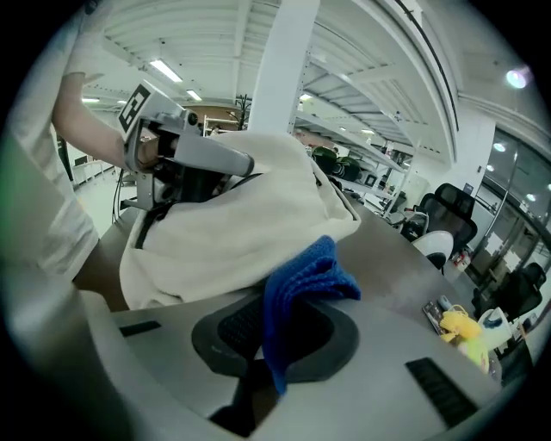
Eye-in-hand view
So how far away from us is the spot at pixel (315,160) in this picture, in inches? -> About 44.6 in.
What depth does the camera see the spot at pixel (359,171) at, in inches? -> About 51.9 in.
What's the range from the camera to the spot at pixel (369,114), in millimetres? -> About 1032 mm.
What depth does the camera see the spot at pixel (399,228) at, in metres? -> About 0.682 m.
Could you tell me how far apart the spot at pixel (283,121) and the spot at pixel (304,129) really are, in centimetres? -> About 80.0 cm.
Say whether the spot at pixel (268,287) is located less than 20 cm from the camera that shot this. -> Yes.
